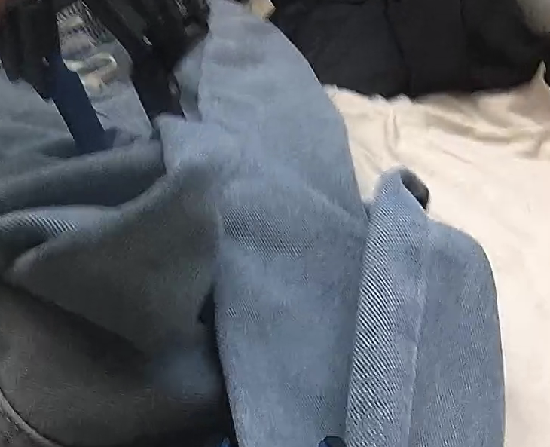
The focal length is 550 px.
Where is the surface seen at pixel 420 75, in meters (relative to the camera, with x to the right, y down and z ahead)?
(0.123, -0.131, 0.464)

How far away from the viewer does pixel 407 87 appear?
0.465 m

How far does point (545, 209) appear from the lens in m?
0.381

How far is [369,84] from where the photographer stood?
0.467 metres

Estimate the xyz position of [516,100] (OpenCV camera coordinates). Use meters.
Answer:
(0.220, -0.120, 0.477)

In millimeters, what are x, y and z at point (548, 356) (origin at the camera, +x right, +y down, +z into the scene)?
(146, 66, 267)

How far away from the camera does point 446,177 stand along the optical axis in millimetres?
398

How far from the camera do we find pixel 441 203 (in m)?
0.372

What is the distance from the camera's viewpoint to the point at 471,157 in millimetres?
422

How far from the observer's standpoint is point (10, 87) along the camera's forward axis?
38.3 cm

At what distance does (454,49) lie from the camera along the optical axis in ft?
1.526

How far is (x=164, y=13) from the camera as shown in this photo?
0.221 metres
